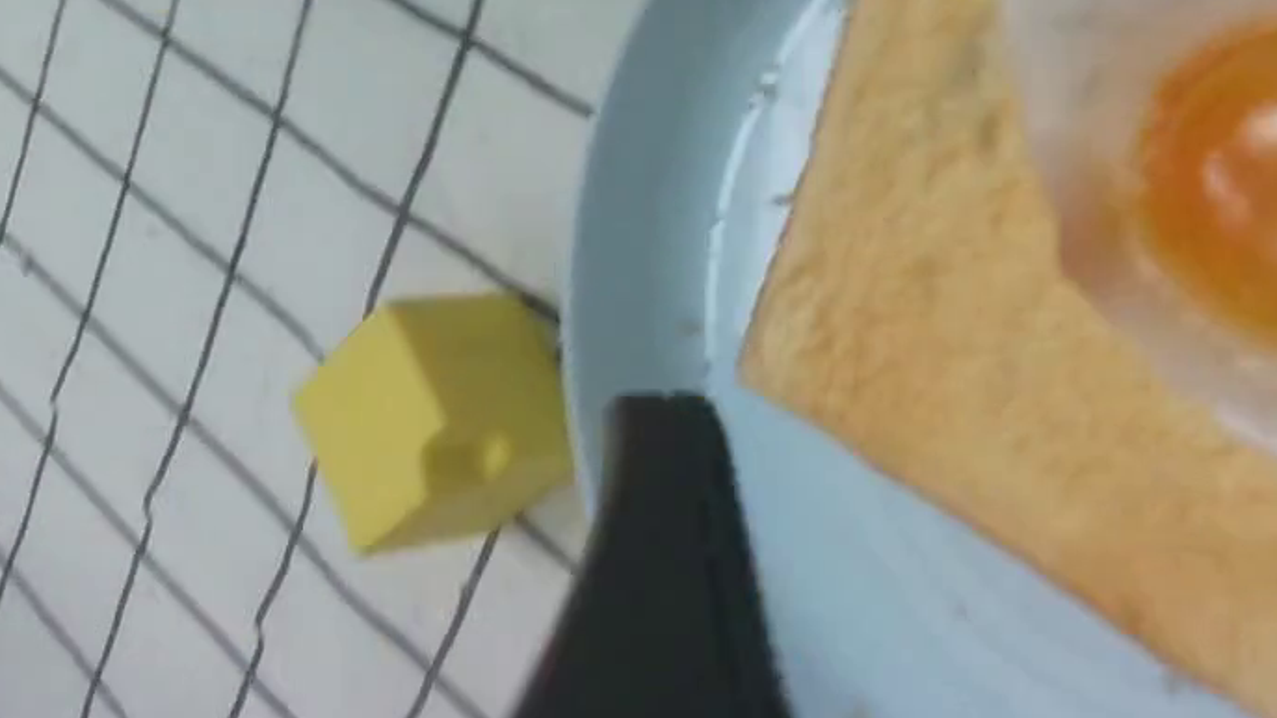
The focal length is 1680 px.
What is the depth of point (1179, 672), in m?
0.230
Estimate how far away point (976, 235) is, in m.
0.227
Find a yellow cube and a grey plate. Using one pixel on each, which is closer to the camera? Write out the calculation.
Yellow cube: pixel (430, 412), depth ≈ 29.0 cm
Grey plate: pixel (950, 657), depth ≈ 25.4 cm
Depths: 25.4 < 29.0
Closer: grey plate
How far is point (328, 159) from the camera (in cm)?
36.3
